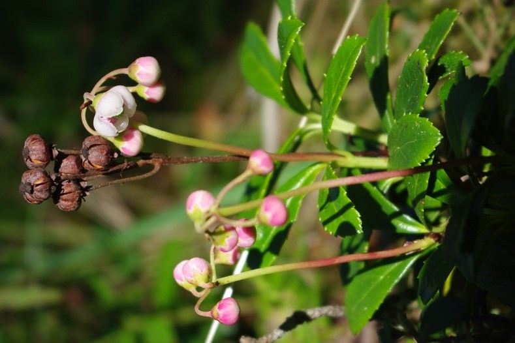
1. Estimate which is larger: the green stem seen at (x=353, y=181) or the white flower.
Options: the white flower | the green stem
the green stem
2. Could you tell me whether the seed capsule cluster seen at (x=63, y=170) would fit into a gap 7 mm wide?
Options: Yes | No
No
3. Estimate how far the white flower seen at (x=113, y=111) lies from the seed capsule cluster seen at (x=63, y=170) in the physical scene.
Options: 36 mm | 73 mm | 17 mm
17 mm
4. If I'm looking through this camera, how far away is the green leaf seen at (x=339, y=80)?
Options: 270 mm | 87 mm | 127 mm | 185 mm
185 mm
